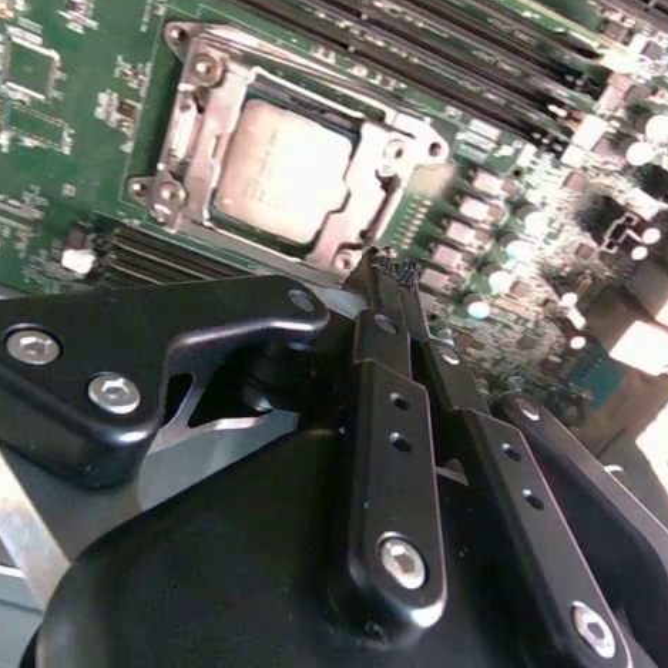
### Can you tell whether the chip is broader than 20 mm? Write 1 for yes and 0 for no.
1

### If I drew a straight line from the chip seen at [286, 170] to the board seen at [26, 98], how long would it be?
95 mm

